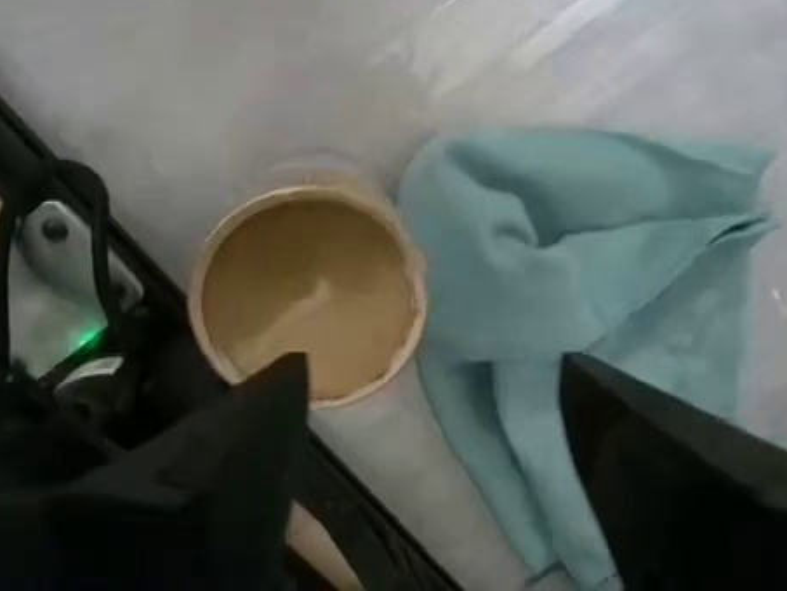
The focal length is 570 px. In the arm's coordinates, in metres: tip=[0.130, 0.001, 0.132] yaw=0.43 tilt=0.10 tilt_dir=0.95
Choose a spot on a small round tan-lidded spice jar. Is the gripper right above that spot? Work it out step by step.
Small round tan-lidded spice jar: at (311, 296)
Where the gripper would land: (419, 321)
Gap right in the picture ≈ -0.027 m
Gap up in the picture ≈ 0.004 m
Picture right, in the arm's axes = (cos(yaw), sin(yaw)) = (cos(0.43), sin(0.43)) = (0.909, 0.417)
Picture up, in the arm's axes = (-sin(yaw), cos(yaw)) = (-0.417, 0.909)
Move = gap right × picture right + gap up × picture up = -0.027 × (0.909, 0.417) + 0.004 × (-0.417, 0.909) = (-0.026, -0.008) m
Target = tip + move = (0.130, 0.001) + (-0.026, -0.008) = (0.104, -0.007) m
Distance to move = √((-0.026)² + (-0.008)²) = 0.027 m
Lined up (within 0.02 m)? 0.027 ≥ 0.02, so no
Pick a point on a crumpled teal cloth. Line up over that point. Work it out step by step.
Crumpled teal cloth: at (577, 296)
Where the gripper would land: (419, 321)
Gap right in the picture ≈ 0.071 m
Gap up in the picture ≈ -0.018 m, ignoring height (the point only appears above the landing spot because of the viewpoint)
Picture right, in the arm's axes = (cos(yaw), sin(yaw)) = (cos(0.43), sin(0.43)) = (0.909, 0.417)
Picture up, in the arm's axes = (-sin(yaw), cos(yaw)) = (-0.417, 0.909)
Move = gap right × picture right + gap up × picture up = 0.071 × (0.909, 0.417) + (-0.018) × (-0.417, 0.909) = (0.072, 0.013) m
Target = tip + move = (0.130, 0.001) + (0.072, 0.013) = (0.202, 0.014) m
Distance to move = √(0.072² + 0.013²) = 0.073 m
Lined up already (within 0.02 m)? 0.073 ≥ 0.02, so no
